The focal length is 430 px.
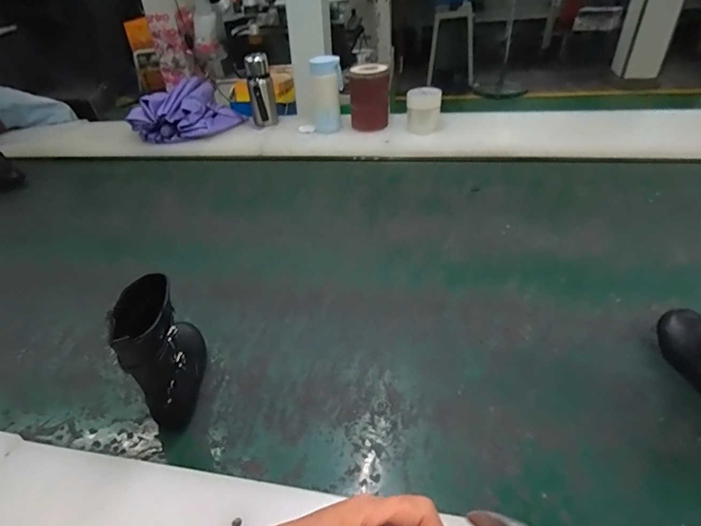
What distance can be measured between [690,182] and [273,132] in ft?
3.22

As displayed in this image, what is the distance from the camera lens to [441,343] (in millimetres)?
609

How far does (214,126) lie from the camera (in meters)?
1.21

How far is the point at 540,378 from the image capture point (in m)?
0.56

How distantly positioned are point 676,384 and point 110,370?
0.74 metres

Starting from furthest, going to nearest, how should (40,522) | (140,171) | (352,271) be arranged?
(140,171) → (352,271) → (40,522)

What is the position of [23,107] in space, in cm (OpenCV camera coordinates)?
(-113.2, -53.7, 139.0)

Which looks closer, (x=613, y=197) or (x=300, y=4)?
(x=613, y=197)

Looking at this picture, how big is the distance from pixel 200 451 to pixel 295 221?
20.46 inches

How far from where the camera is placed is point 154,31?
1343 mm

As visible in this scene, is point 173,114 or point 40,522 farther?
point 173,114

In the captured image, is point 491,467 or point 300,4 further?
point 300,4

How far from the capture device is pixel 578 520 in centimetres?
42.7

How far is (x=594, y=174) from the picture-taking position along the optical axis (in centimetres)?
95.4

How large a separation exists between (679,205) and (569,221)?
231mm

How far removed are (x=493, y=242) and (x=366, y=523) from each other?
633 millimetres

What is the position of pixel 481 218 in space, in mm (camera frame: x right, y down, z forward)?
(257, -89, 876)

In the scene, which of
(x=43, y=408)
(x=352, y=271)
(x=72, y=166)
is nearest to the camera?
(x=43, y=408)

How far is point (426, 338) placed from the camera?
0.62 meters

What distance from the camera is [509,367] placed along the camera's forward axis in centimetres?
57.7

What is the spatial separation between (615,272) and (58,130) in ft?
5.27

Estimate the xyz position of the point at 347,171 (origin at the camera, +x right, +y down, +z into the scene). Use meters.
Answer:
(-0.010, -0.229, 1.071)

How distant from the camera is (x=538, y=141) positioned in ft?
3.94
